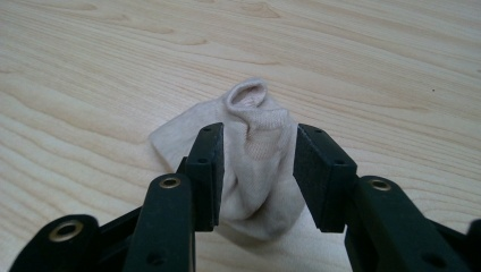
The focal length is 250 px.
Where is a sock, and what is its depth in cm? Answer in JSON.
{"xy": [262, 211], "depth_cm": 12.3}
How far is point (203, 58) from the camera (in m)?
0.200
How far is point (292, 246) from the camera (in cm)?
12.8
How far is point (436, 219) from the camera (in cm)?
13.7
